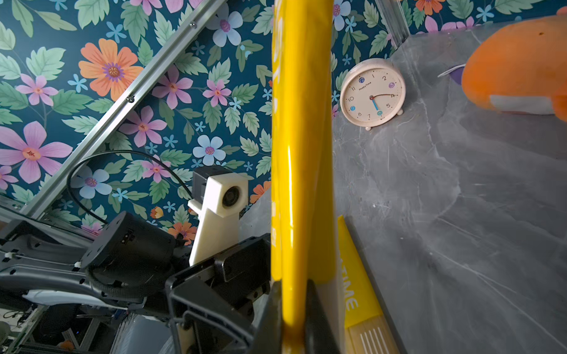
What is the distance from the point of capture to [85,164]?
52.9cm

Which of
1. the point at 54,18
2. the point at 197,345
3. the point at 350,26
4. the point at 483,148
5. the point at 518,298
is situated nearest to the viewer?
the point at 197,345

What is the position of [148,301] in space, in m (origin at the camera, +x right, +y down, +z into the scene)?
(-0.154, 0.133, 0.249)

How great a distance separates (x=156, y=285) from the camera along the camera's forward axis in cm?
24.0

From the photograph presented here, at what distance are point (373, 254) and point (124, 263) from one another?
30.7 cm

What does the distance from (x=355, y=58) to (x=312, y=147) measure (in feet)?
2.245

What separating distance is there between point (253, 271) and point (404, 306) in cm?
18.7

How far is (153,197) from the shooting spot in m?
0.622

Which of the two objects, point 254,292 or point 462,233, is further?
point 462,233

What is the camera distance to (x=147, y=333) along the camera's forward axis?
24.17 inches

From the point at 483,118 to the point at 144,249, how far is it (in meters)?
0.483

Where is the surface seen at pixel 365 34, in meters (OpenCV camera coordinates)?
(0.244, -0.399, 0.605)

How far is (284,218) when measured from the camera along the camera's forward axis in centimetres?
7.0

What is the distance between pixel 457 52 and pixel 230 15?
1.676 ft

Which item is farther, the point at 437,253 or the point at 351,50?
the point at 351,50

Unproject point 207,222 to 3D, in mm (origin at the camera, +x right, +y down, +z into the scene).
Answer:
(-68, 38, 191)

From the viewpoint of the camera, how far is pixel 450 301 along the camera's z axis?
225 millimetres

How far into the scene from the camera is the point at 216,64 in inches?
20.98

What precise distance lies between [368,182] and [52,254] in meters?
0.470

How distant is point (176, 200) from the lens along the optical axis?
64.6 cm

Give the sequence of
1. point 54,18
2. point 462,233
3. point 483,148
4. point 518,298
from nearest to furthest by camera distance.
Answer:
point 518,298 < point 462,233 < point 483,148 < point 54,18

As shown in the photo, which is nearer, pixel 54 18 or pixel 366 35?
pixel 54 18

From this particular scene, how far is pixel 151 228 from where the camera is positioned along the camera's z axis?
0.233m
